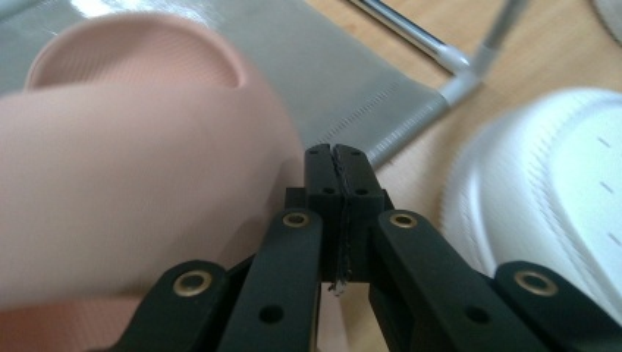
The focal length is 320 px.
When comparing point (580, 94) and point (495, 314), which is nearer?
point (495, 314)

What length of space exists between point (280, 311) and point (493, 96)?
17.7 cm

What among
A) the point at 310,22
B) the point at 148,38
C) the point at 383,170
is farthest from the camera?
the point at 310,22

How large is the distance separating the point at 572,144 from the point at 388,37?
13.3cm

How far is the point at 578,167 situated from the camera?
3.72 inches

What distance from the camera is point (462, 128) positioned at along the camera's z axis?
16.8cm

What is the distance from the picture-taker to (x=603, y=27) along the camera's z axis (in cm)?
19.4

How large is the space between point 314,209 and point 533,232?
6.8 cm

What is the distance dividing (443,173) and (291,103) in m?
0.089

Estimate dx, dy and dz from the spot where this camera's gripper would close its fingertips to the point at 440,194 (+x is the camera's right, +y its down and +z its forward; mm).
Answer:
(53, 7, 42)

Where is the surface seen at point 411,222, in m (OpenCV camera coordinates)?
(0.023, 0.011, 0.073)

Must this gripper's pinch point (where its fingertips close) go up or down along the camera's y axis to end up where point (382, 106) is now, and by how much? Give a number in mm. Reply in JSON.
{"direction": "up", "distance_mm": 40}

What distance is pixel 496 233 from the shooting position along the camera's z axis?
10.4cm

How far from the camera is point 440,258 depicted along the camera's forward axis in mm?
60

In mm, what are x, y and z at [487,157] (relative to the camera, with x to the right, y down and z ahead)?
(62, -7, 112)

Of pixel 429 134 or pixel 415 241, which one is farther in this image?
pixel 429 134

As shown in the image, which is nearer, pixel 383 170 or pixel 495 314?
pixel 495 314

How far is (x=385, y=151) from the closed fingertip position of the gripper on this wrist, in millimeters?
56

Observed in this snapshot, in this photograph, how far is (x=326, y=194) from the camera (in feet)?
0.264

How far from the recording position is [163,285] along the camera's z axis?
0.190 ft

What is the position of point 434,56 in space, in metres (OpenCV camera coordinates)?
(0.073, -0.071, 0.187)

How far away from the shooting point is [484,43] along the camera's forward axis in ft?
0.514

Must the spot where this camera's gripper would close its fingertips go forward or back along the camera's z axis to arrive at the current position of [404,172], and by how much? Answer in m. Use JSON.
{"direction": "forward", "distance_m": 0.047}

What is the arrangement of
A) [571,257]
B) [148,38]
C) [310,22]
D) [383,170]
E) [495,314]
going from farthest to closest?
[310,22]
[383,170]
[148,38]
[571,257]
[495,314]

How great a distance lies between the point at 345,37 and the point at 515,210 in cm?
14.6

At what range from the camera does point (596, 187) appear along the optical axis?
9.2 cm

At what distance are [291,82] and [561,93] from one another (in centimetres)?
12.7
